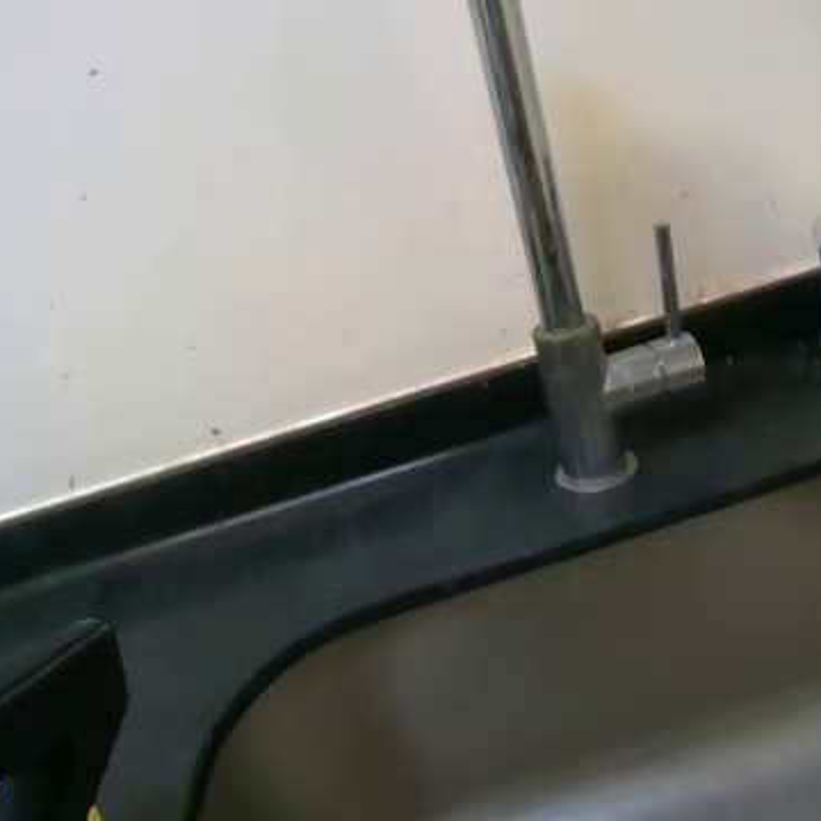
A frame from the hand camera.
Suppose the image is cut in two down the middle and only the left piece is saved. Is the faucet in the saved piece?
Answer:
no
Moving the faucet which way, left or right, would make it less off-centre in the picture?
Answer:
left
